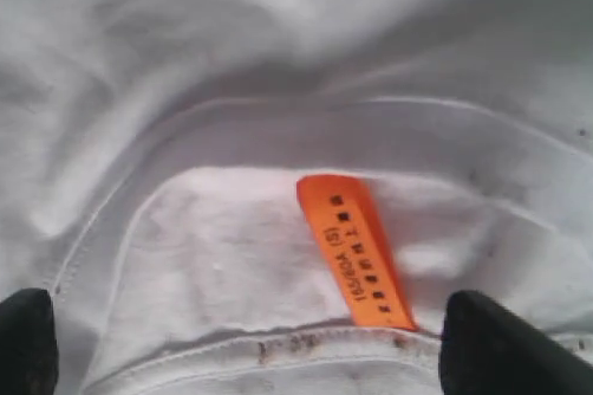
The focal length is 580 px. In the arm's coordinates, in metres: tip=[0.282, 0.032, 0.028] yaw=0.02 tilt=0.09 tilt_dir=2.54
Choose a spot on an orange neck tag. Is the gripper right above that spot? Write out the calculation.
Orange neck tag: at (353, 248)
Going straight down, the gripper lands at: (261, 251)
Gap right in the picture ≈ 0.023 m
Gap up in the picture ≈ 0.006 m
Picture right, in the arm's axes = (cos(yaw), sin(yaw)) = (cos(0.02), sin(0.02)) = (1.000, 0.020)
Picture up, in the arm's axes = (-sin(yaw), cos(yaw)) = (-0.020, 1.000)
Move = gap right × picture right + gap up × picture up = 0.023 × (1.000, 0.020) + 0.006 × (-0.020, 1.000) = (0.023, 0.006) m
Target = tip + move = (0.282, 0.032) + (0.023, 0.006) = (0.305, 0.038) m
Distance to move = √(0.023² + 0.006²) = 0.024 m
Lined up (within 0.02 m)? 0.024 ≥ 0.02, so no
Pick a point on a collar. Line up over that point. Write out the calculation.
Collar: at (226, 110)
Going straight down, the gripper lands at: (261, 251)
Gap right in the picture ≈ -0.010 m
Gap up in the picture ≈ 0.039 m
Picture right, in the arm's axes = (cos(yaw), sin(yaw)) = (cos(0.02), sin(0.02)) = (1.000, 0.020)
Picture up, in the arm's axes = (-sin(yaw), cos(yaw)) = (-0.020, 1.000)
Move = gap right × picture right + gap up × picture up = -0.010 × (1.000, 0.020) + 0.039 × (-0.020, 1.000) = (-0.011, 0.039) m
Target = tip + move = (0.282, 0.032) + (-0.011, 0.039) = (0.271, 0.071) m
Distance to move = √((-0.011)² + 0.039²) = 0.041 m
Lined up before the move (within 0.02 m)? 0.041 ≥ 0.02, so no
